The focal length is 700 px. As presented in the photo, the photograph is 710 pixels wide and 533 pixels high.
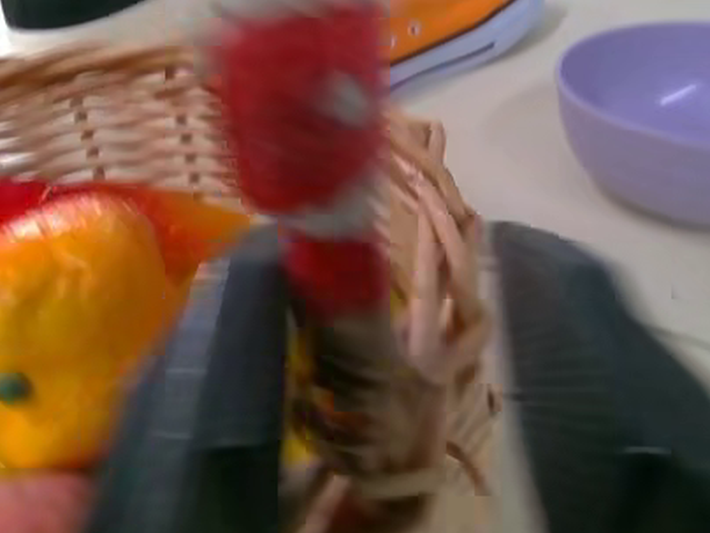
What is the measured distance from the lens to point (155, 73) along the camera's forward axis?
8.77 inches

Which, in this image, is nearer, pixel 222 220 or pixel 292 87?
pixel 292 87

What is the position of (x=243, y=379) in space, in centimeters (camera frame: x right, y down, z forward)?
(-1.0, 1.0, 6.4)

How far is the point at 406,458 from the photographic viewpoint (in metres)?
0.09

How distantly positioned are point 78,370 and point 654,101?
0.976ft

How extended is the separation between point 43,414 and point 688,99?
312 mm

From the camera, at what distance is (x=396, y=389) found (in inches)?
3.44

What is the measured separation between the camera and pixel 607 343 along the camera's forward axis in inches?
2.74

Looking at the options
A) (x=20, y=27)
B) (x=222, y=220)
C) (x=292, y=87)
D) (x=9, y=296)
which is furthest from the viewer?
(x=20, y=27)

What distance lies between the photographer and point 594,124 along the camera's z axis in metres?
0.27

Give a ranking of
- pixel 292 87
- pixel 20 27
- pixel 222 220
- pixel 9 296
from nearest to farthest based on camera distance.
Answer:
pixel 292 87 → pixel 9 296 → pixel 222 220 → pixel 20 27

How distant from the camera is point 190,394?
0.202 ft

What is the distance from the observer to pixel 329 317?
0.241ft

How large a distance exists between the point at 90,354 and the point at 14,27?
44.9 centimetres

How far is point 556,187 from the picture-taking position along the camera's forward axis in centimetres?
31.8

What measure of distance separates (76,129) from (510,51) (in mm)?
317

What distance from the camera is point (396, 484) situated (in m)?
0.09

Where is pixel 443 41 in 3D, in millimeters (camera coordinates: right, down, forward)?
(54, -137, 416)

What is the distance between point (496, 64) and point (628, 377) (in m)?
0.40

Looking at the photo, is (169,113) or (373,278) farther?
(169,113)

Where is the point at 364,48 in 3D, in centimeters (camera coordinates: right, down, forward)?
(0.1, -1.9, 6.0)

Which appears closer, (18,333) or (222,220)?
(18,333)
